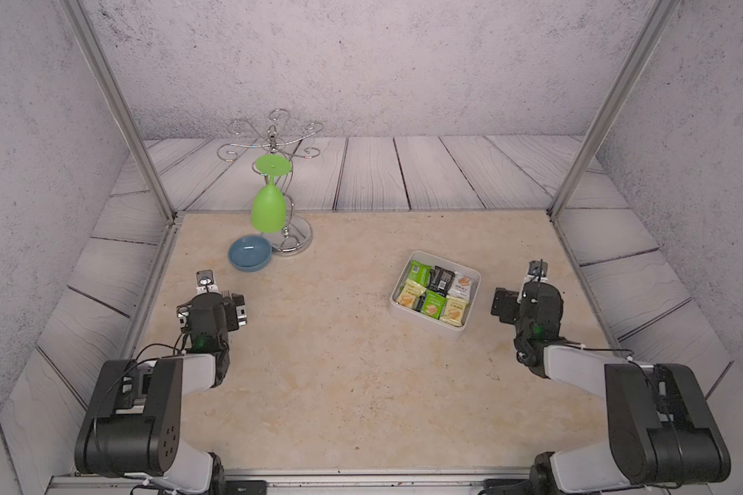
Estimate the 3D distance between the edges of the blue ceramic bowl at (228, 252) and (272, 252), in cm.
12.4
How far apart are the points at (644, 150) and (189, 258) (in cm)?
115.6
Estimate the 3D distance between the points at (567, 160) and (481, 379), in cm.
66.3
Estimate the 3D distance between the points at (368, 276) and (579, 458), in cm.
61.0
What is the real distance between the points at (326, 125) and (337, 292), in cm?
43.4
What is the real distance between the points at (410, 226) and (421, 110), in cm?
33.8
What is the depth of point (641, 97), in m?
0.922
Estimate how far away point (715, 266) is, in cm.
74.4
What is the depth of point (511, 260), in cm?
112.8
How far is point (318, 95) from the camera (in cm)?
99.5
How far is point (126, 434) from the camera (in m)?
0.448
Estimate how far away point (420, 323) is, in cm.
95.4
